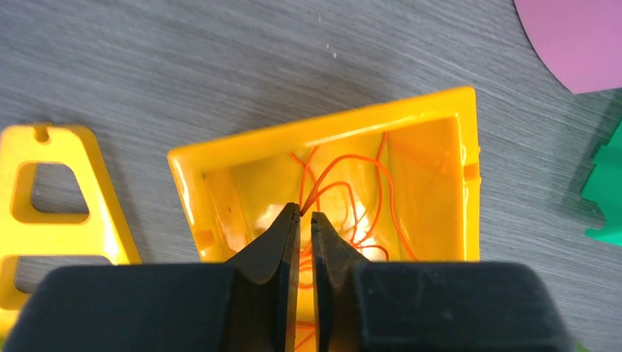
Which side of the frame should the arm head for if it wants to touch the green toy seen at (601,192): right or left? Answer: right
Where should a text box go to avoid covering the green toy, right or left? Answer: left
